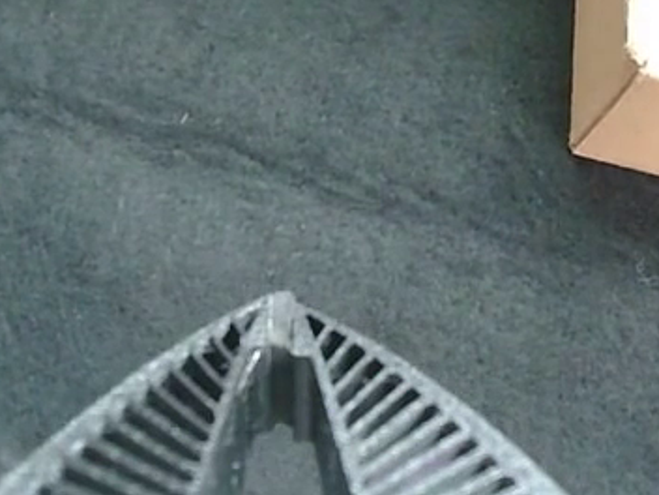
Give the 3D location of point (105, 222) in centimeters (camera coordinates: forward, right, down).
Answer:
(19.0, -4.9, -0.6)

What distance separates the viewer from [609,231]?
0.709 ft

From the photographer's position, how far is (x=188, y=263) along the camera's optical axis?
0.621 feet

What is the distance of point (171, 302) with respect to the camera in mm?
185

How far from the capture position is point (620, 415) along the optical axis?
195 millimetres

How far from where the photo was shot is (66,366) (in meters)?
0.17

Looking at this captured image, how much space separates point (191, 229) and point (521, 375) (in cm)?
8.1

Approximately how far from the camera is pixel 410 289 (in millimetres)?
197

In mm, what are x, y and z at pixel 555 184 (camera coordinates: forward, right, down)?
(218, 59, -16)

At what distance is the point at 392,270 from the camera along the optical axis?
0.20 m

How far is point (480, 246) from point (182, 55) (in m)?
0.09

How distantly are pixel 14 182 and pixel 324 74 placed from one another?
3.15 inches

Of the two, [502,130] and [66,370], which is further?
[502,130]

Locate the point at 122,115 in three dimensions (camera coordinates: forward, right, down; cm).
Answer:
(20.2, -4.9, -3.1)

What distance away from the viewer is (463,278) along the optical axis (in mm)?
202

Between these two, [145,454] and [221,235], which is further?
[221,235]

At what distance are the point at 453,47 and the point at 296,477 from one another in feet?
0.40

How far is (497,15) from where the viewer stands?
24.0 centimetres

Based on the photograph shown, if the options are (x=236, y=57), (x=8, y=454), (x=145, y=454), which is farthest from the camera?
(x=236, y=57)

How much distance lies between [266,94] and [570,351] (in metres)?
0.10

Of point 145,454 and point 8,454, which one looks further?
point 8,454

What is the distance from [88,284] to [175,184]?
3.0 centimetres

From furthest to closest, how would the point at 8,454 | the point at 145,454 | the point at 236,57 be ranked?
the point at 236,57 > the point at 8,454 > the point at 145,454
